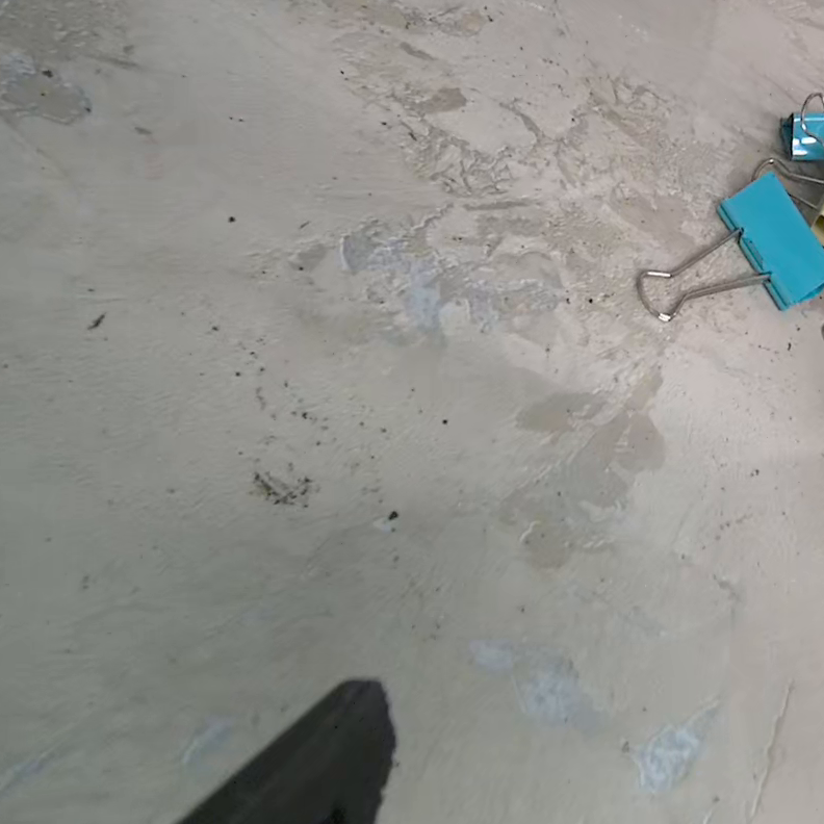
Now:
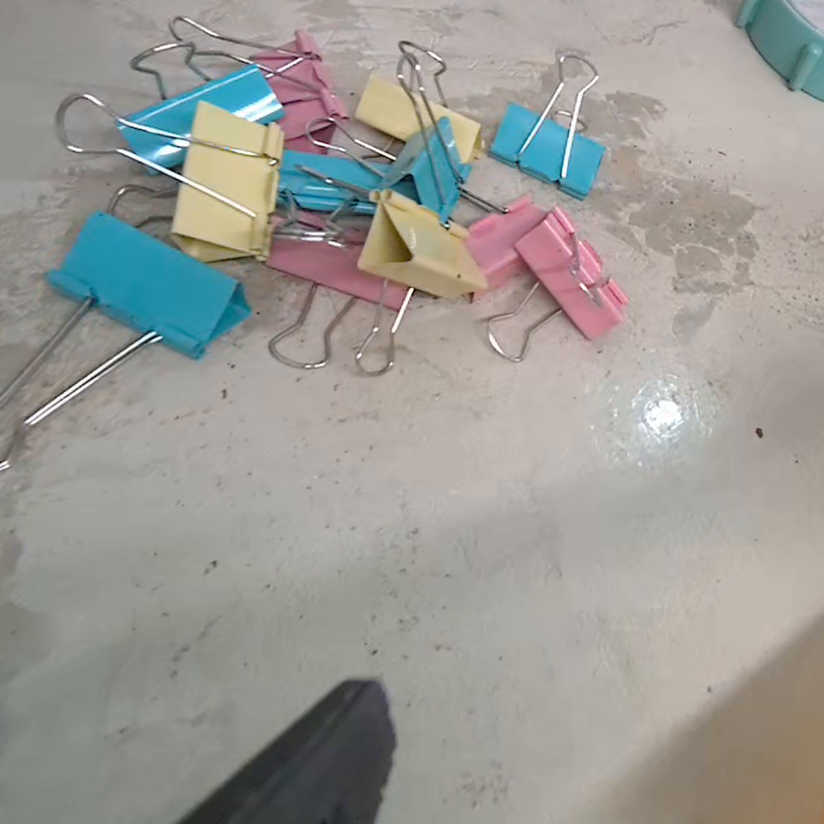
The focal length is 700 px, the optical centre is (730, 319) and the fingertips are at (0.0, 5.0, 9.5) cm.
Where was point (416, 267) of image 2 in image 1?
out of view
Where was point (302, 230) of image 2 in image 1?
out of view
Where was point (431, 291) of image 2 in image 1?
out of view
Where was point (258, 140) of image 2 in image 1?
out of view
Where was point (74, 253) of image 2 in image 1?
[740, 193]
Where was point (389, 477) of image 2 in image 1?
out of view
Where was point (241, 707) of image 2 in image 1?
[749, 596]
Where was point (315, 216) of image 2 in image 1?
out of view
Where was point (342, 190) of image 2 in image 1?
out of view
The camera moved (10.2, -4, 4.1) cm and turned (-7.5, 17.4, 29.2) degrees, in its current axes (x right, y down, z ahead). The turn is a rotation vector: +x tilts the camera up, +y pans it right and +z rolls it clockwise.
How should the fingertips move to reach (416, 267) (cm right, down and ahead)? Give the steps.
In image 1: out of view, so can't triangulate
Estimated depth ≈ 24.6 cm
Right of the camera = (x - centre x) * depth / focal length = (416 - 730) * 24.6 / 700 = -11.0 cm
Down from the camera = (y - centre y) * depth / focal length = (267 - 319) * 24.6 / 700 = -1.8 cm
Offset = (right, down, depth) - fingertips = (-11.0, -1.8, 24.6) - (0.0, 5.0, 9.5) = (-11.0, -6.8, 15.1) cm
Between the fingers? no
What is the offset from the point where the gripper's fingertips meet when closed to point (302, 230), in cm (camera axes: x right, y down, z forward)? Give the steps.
In image 1: out of view, so can't triangulate
Estimated depth ≈ 26.9 cm
Right of the camera ≈ -16.4 cm
Down from the camera ≈ -3.2 cm
Offset = (right, down, depth) - fingertips = (-16.4, -3.2, 26.9) - (0.0, 5.0, 9.5) = (-16.4, -8.2, 17.4) cm
Between the fingers? no
